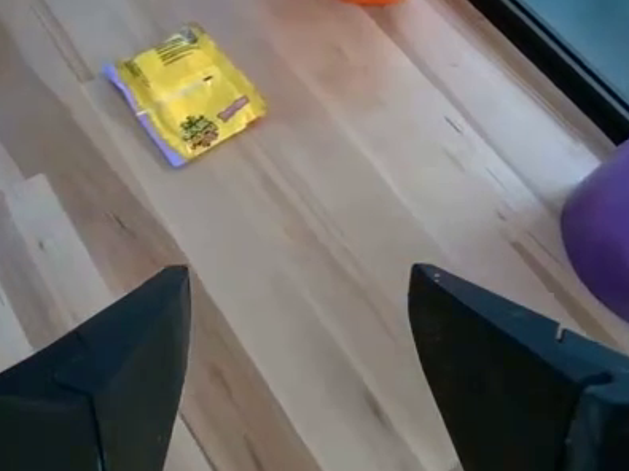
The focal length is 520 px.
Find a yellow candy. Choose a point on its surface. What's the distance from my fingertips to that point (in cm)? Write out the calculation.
Where the fingertips would meet: pixel (308, 286), depth ≈ 10.9 cm
Yellow candy: pixel (193, 99), depth ≈ 32.4 cm
Ahead = object depth - fingertip depth = 32.4 - 10.9 = 21.5 cm
Right of the fingertips ≈ -5.1 cm
Down from the fingertips ≈ -8.0 cm
Total distance = √(ahead² + right² + down²) = √(21.5² + (-5.1)² + (-8.0)²) = 23.5 cm
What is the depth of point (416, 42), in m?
0.396
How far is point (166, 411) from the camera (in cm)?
8.7
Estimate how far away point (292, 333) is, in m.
0.274
